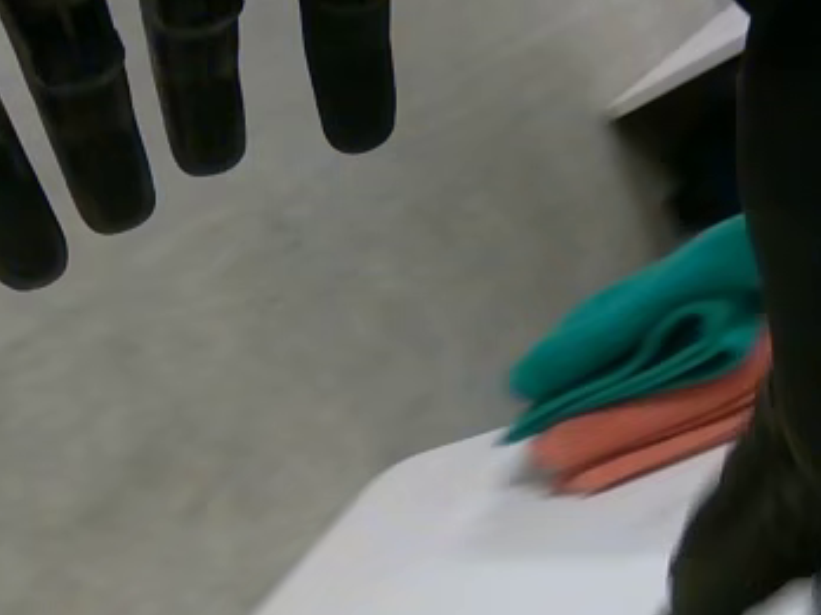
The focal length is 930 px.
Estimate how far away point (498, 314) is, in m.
1.23
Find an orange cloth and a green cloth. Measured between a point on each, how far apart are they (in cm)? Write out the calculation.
Orange cloth: at (607, 448), depth ≈ 62.6 cm
Green cloth: at (675, 326), depth ≈ 58.1 cm
Offset across the image ≈ 8.4 cm
Depth offset = 62.6 − 58.1 = 4.5 cm
Total distance = √(offset across the image² + depth offset²) = √(8.4² + 4.5²) = 9.5 cm
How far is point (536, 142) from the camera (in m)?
1.44
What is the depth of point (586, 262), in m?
1.46
